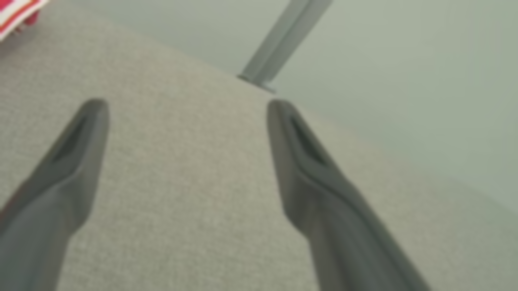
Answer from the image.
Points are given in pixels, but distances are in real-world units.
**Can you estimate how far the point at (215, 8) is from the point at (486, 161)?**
657mm

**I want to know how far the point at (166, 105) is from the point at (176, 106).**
10mm

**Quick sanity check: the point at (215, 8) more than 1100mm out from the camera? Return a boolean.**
False

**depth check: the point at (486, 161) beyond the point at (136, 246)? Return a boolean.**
True

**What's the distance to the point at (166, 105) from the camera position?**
344mm

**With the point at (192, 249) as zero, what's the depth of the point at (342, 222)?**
-182mm

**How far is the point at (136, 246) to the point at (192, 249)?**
39mm

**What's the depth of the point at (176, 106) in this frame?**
351mm

